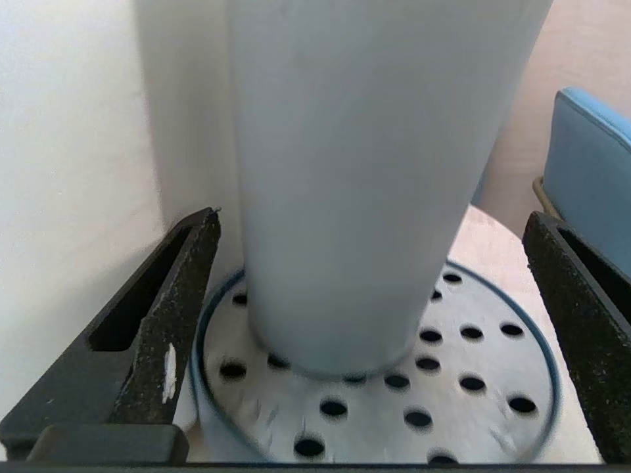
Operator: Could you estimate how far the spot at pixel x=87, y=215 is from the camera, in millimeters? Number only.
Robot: 115
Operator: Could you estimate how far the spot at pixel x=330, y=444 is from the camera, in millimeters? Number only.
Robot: 133
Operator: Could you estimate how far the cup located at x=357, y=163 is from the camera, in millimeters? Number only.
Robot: 103
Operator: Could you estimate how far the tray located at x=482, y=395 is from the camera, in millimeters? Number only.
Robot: 149
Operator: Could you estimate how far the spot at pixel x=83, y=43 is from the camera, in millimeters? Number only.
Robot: 99
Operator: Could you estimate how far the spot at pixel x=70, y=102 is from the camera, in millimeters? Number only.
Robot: 102
